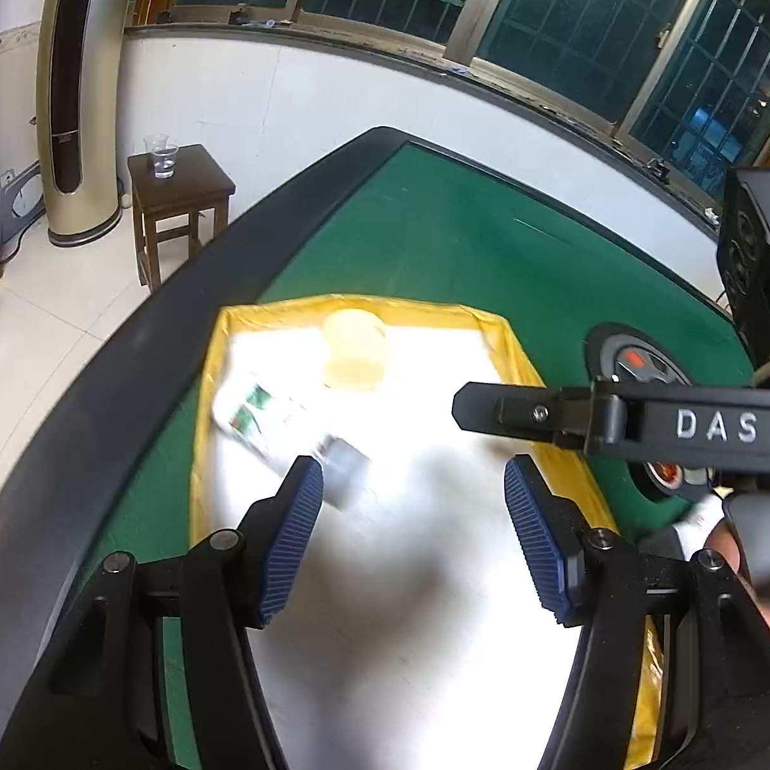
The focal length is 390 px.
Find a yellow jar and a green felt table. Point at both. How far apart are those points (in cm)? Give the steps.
Yellow jar: pixel (356, 350), depth ≈ 21.3 cm
Green felt table: pixel (445, 242), depth ≈ 39.6 cm
Gap across the image ≈ 13.5 cm
Depth gap = 39.6 − 21.3 = 18.3 cm
Distance = √(gap across the image² + depth gap²) = √(13.5² + 18.3²) = 22.7 cm
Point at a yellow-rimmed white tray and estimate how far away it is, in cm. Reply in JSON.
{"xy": [362, 309], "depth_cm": 22.6}
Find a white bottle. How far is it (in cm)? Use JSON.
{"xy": [279, 420], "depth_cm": 16.9}
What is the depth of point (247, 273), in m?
0.264
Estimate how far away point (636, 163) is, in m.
1.072
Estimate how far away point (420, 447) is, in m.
0.220
